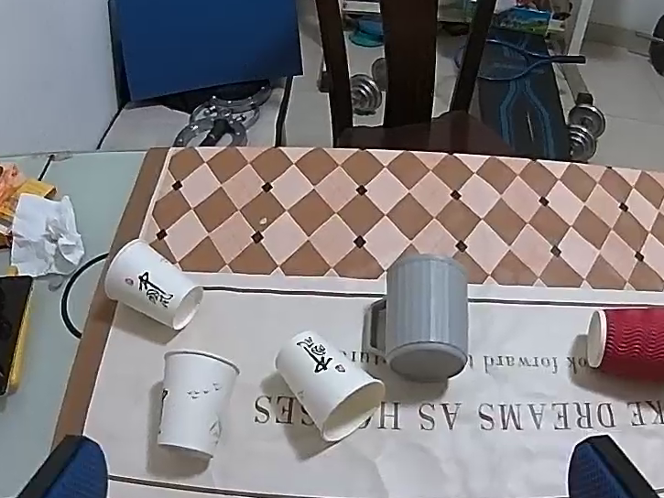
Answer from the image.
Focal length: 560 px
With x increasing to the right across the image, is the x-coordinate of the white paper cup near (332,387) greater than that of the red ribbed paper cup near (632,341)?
no
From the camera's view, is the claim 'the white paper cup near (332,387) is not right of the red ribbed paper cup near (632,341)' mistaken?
no
